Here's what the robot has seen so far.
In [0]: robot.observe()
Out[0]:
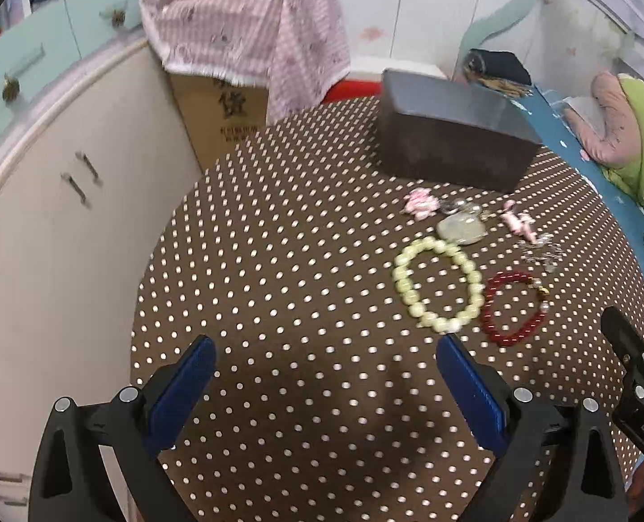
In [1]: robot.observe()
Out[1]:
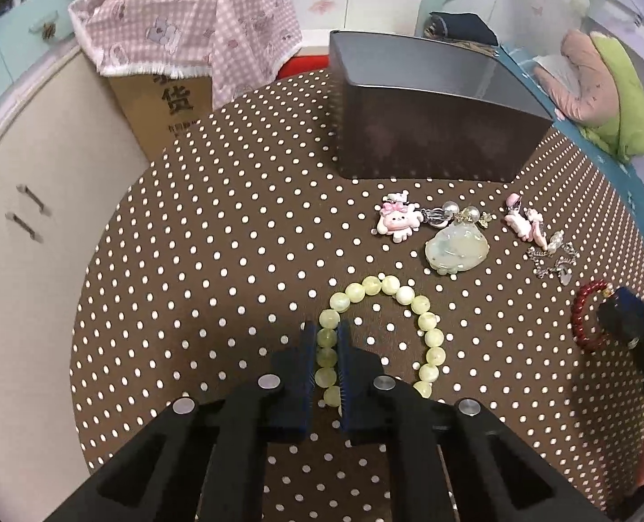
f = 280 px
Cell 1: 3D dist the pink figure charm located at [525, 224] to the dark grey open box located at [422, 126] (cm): 10.0
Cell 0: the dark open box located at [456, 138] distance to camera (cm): 19.5
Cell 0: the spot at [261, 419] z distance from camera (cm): 14.1
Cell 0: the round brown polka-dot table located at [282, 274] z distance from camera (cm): 19.0
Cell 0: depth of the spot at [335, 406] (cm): 14.6
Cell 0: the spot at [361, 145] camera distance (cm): 26.1
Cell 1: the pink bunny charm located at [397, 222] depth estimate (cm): 14.6
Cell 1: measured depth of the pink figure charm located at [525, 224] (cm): 15.3
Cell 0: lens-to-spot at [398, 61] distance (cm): 117.2
